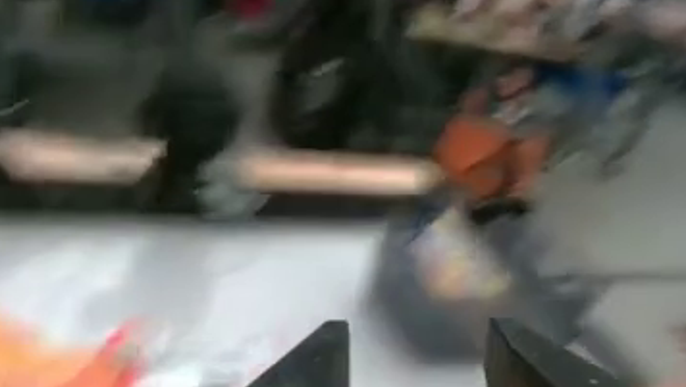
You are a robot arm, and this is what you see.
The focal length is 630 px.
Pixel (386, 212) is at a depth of 739 millimeters.
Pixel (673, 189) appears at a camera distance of 3872 millimeters.
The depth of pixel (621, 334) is 2225 millimeters.
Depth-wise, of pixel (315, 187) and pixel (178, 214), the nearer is pixel (178, 214).
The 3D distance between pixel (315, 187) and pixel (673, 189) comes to 3769 millimeters.
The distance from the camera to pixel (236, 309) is 535 millimeters.
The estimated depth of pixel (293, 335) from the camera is 518 millimeters.
